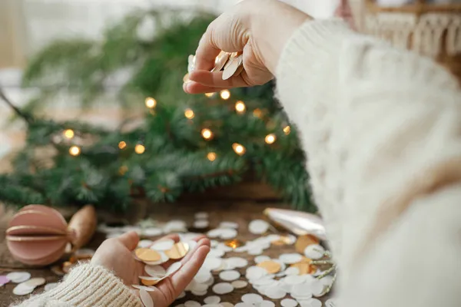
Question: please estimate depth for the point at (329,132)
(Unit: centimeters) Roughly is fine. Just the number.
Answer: 54

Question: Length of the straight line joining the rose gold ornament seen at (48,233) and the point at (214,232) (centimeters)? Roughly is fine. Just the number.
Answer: 21

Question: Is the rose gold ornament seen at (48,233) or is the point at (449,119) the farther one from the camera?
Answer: rose gold ornament seen at (48,233)

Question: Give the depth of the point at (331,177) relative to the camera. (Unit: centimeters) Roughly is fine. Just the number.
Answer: 54

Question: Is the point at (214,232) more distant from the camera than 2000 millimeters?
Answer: No

